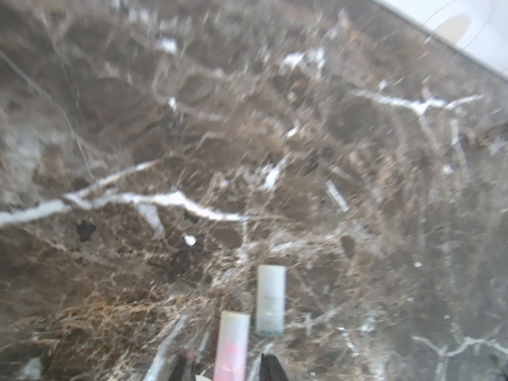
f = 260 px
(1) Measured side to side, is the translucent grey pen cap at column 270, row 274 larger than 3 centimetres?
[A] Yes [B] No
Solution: B
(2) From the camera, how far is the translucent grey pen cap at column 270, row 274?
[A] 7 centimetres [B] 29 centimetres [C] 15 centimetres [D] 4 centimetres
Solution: C
